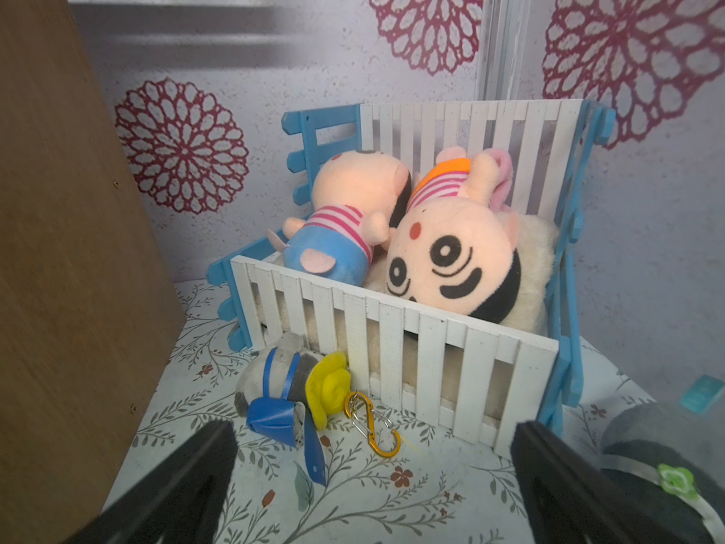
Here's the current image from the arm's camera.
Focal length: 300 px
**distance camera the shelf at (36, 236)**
The distance between the camera and the shelf at (36, 236) comes out to 19 cm.

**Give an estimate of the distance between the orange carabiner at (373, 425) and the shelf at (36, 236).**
The Euclidean distance from the orange carabiner at (373, 425) to the shelf at (36, 236) measures 25 cm.

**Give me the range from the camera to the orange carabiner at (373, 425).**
The orange carabiner at (373, 425) has a depth from the camera of 25 cm.

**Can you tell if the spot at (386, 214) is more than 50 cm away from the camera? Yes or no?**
No.

